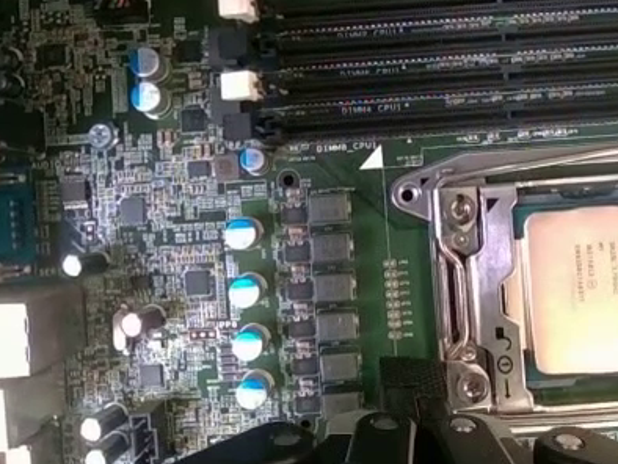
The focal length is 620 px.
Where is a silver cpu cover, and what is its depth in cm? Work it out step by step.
Position in the image: (587, 259)
Edge pixels: (581, 147), (602, 424)
Size in the image = √((602 - 581)² + (424 - 147)²) = 278 px
Physical size ≈ 7.3 cm
Distance from the camera = focal length · physical size / size in the image = 620 · 7.3 / 278 = 16.3 cm
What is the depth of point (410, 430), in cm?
11.5
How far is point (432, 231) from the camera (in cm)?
16.3
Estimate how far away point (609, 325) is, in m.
0.157
